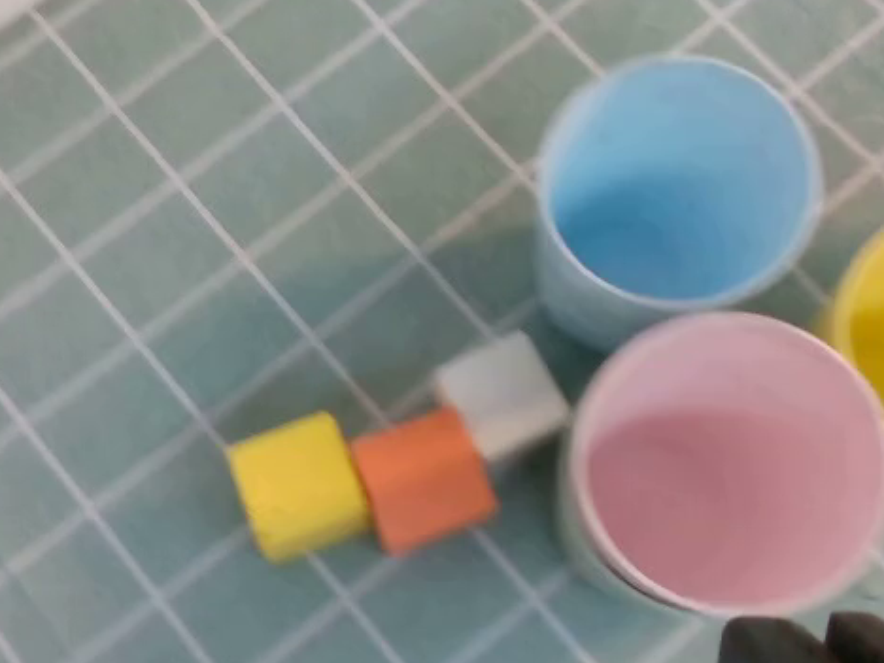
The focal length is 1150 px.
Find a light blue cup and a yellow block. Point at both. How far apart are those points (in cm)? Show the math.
Light blue cup: pixel (679, 170), depth: about 38.8 cm
Yellow block: pixel (293, 473), depth: about 36.1 cm
Difference in the image plane: about 16.2 cm
Depth difference = 38.8 - 36.1 = 2.7 cm
Straight-line distance = sqrt(difference in the image plane^2 + depth difference^2) = sqrt(16.2^2 + 2.7^2) = 16.4 cm
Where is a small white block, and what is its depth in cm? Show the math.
Position in the image: (499, 384)
Opposite edges: (474, 351), (529, 448)
Apparent size = sqrt((529 - 474)^2 + (448 - 351)^2) = 112 px
Real size: about 3.7 cm
Distance = focal length * real size / apparent size = 1150 * 3.7 / 112 = 38.0 cm
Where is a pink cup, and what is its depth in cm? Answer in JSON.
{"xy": [730, 475], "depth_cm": 36.7}
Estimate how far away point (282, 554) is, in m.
0.376
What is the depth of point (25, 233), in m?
0.425
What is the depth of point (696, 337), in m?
0.302
